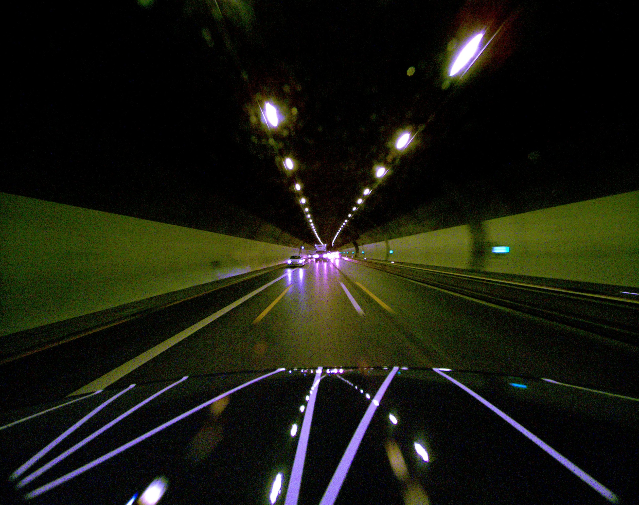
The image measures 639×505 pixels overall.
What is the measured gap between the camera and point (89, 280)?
657 centimetres

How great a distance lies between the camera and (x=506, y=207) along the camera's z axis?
37.7 ft

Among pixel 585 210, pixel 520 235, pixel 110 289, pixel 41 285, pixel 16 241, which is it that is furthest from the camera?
pixel 520 235

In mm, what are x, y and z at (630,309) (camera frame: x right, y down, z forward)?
(7962, 1392, 5757)

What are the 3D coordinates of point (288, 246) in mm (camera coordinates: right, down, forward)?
(-6151, -1525, 42441)

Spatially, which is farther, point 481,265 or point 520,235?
point 481,265

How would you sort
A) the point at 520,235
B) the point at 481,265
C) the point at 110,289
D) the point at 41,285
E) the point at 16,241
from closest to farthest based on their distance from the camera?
the point at 16,241, the point at 41,285, the point at 110,289, the point at 520,235, the point at 481,265

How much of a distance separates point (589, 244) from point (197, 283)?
1702cm

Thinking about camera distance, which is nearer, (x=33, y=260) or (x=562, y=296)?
(x=33, y=260)

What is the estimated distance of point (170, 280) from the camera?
32.7 ft

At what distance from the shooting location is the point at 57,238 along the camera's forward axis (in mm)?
5781

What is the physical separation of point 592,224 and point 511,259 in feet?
12.6

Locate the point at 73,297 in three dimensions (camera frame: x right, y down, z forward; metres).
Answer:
(-6.69, 1.16, 6.06)

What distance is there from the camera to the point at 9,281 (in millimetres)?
4909

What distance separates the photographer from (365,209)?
1151 inches

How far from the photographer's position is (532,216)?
1035 centimetres

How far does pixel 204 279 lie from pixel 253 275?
197 inches

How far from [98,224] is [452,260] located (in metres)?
19.7

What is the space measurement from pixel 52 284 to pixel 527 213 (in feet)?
57.1

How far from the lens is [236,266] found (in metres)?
17.5

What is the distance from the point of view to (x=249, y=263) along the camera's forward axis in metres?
20.7

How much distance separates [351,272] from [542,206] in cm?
1183

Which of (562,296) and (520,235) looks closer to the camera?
(562,296)
